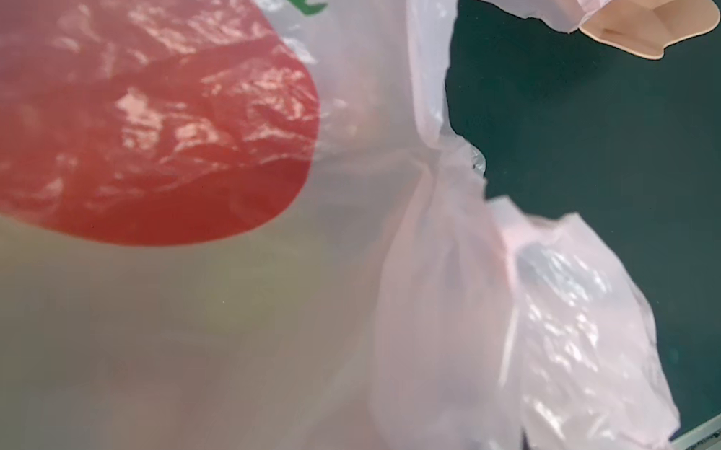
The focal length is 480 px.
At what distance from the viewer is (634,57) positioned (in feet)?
1.262

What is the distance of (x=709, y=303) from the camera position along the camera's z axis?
39.4 cm

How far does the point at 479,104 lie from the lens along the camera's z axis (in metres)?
0.345

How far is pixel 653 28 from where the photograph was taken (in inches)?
13.99

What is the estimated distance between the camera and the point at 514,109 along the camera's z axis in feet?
1.158

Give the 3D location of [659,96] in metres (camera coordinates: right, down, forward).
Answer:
(0.276, -0.108, 0.391)

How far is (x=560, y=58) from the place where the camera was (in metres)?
0.365

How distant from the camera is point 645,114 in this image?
385mm

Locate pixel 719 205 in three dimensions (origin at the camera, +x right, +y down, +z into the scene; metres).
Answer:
(0.341, -0.012, 0.403)

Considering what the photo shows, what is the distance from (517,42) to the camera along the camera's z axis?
1.166 feet

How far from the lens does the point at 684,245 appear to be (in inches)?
15.34
